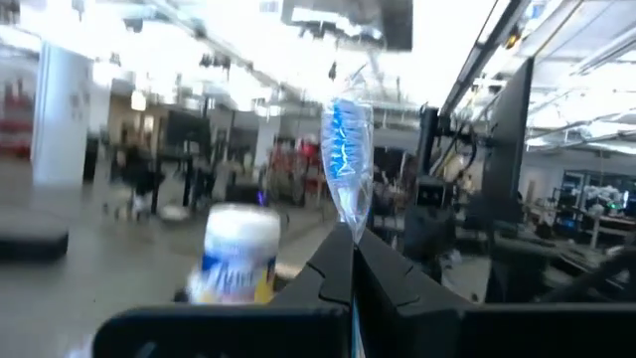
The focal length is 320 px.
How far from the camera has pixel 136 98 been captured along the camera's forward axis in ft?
15.489

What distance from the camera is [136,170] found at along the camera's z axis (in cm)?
392.0

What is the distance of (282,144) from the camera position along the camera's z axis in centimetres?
511.6

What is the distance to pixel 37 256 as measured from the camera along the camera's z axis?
8.576ft

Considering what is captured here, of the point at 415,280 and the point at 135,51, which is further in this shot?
the point at 135,51

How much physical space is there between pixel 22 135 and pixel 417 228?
228.80 inches

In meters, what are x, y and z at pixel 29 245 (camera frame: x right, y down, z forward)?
(-2.357, 0.511, 2.577)

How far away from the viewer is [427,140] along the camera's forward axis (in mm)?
1108

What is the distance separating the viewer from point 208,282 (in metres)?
0.437

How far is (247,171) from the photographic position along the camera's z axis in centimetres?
501.1

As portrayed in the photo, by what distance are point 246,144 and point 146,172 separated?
154.4 centimetres

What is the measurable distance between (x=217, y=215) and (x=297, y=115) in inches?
189.06

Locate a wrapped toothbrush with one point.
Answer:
(347, 164)

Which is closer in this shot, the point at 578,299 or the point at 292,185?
the point at 578,299

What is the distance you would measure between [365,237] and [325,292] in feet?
0.116

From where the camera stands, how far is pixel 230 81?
193.43 inches

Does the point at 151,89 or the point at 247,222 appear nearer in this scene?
the point at 247,222

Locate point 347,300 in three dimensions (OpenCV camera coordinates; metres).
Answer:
(0.005, 0.022, 0.060)
